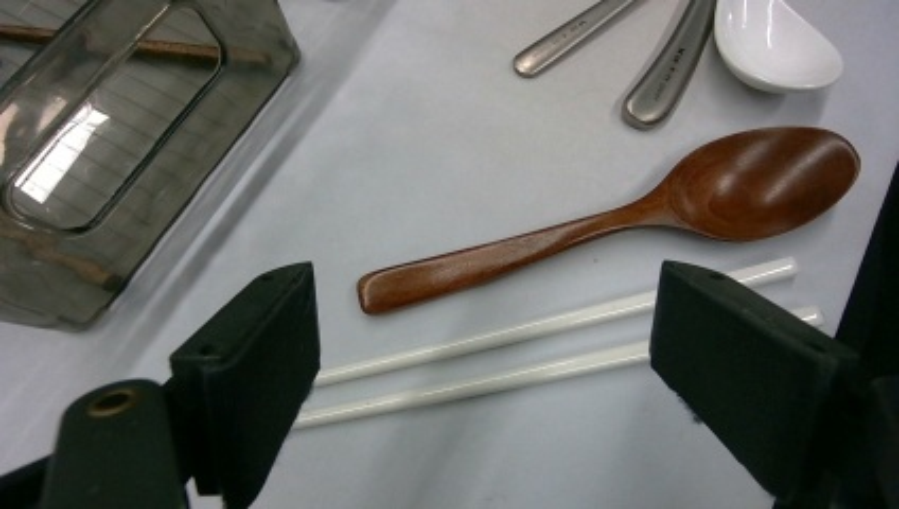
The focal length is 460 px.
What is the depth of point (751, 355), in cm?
7.3
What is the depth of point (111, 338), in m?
0.172
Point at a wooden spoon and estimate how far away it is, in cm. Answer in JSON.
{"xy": [758, 183], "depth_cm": 16.3}
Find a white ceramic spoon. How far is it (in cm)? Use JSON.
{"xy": [779, 54], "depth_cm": 18.7}
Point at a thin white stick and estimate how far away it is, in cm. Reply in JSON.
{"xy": [760, 274], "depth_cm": 16.9}
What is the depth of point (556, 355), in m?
0.163
